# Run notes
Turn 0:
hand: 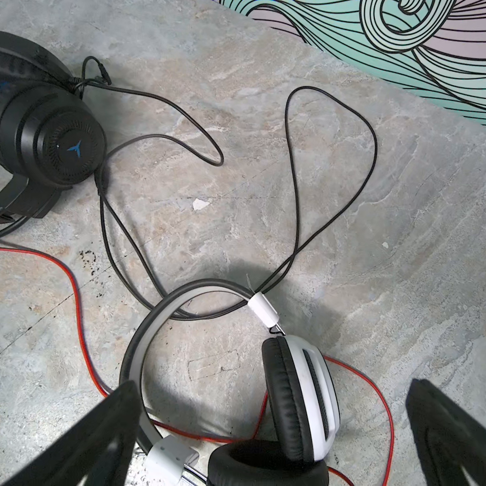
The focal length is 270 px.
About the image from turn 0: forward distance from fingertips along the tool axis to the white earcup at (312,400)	7.5 cm
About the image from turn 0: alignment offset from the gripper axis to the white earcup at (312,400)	right 3.1 cm, down 11.2 cm
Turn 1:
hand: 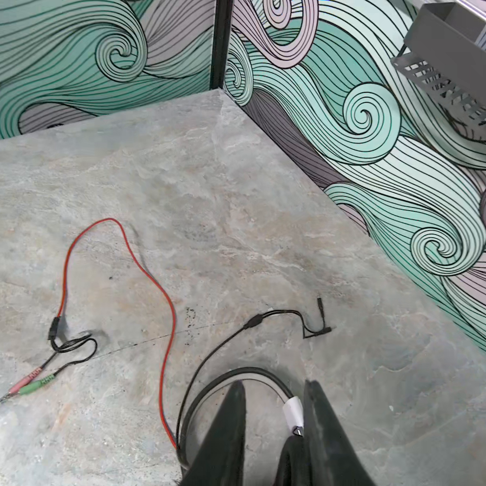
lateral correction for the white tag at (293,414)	right
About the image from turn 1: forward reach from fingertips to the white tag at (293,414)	16.6 cm
